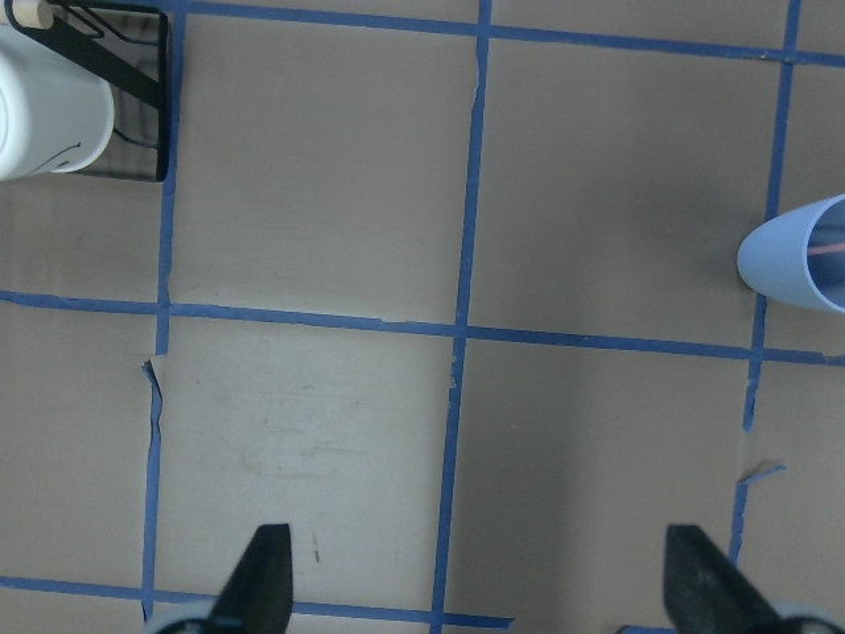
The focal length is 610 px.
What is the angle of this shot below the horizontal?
87°.
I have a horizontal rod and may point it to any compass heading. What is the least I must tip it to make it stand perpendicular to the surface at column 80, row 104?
3°.
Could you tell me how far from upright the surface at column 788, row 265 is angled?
6°.
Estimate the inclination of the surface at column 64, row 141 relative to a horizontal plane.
85°.
